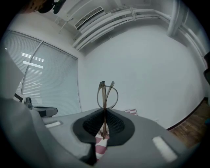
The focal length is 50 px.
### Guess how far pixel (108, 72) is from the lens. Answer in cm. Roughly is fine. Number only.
106

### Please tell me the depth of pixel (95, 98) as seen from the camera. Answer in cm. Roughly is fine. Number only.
112

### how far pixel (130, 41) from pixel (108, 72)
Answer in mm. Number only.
922

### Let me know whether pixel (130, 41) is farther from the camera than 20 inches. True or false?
true

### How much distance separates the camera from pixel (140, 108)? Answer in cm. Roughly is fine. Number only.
68

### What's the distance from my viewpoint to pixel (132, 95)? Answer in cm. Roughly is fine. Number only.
78

